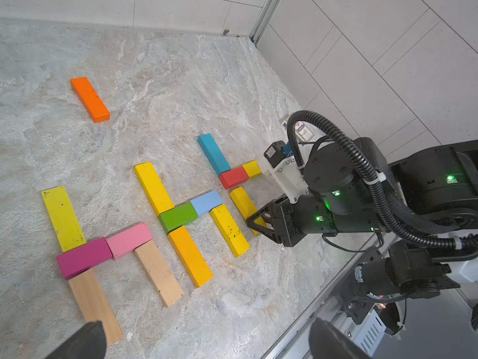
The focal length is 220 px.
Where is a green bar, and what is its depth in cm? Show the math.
Pixel: (181, 215)
Edge pixels: (161, 224), (194, 209)
Size in pixels = sqrt((194 - 161)^2 + (224 - 209)^2) = 36 px
Physical size ≈ 6.1 cm
Distance from the camera = focal length * physical size / size in pixels = 220 * 6.1 / 36 = 37.3 cm
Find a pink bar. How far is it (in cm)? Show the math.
Pixel: (84, 257)
Edge pixels: (78, 246), (89, 268)
Size in pixels = sqrt((89 - 78)^2 + (268 - 246)^2) = 25 px
Physical size ≈ 3.0 cm
Distance from the camera = focal length * physical size / size in pixels = 220 * 3.0 / 25 = 26.4 cm
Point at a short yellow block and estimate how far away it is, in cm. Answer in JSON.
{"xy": [232, 233], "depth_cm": 38.8}
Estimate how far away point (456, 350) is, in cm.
46.7
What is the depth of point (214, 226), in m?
0.388
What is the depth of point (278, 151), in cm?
34.1
